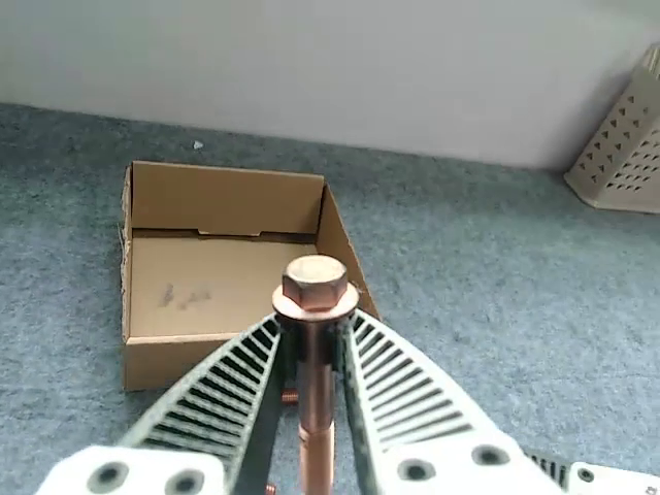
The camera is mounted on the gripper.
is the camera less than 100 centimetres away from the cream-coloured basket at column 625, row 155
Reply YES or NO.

YES.

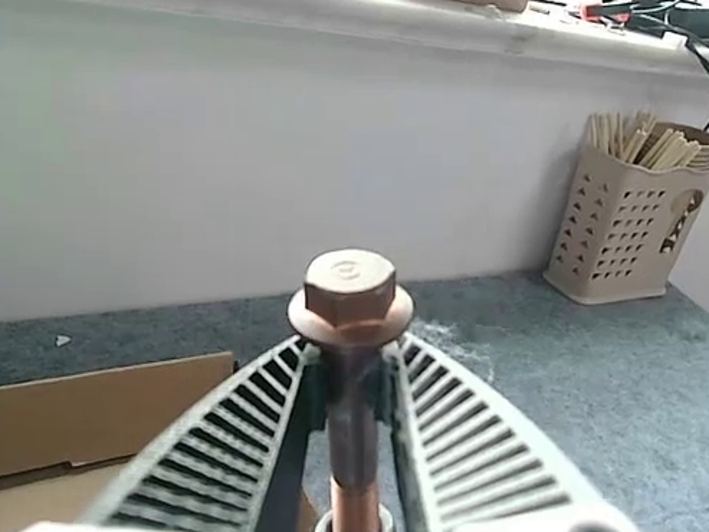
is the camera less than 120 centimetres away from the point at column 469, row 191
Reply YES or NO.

YES.

